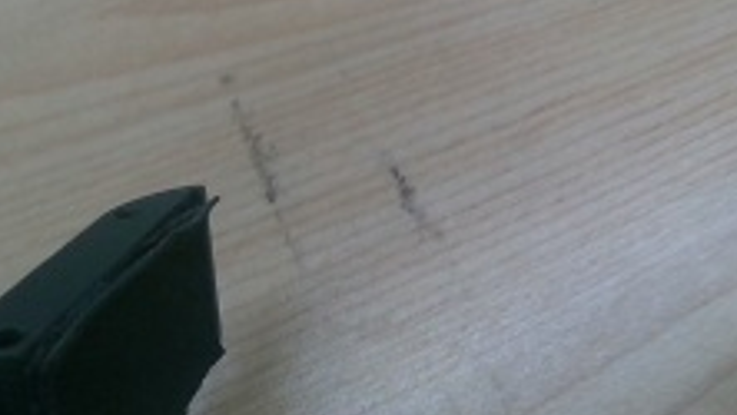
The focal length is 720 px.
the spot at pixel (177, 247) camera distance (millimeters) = 84
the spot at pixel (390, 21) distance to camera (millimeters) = 142
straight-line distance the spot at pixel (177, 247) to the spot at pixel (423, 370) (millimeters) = 45
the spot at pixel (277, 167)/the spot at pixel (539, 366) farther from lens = spot at pixel (277, 167)
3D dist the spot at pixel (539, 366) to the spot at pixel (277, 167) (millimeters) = 56
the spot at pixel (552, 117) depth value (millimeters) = 129
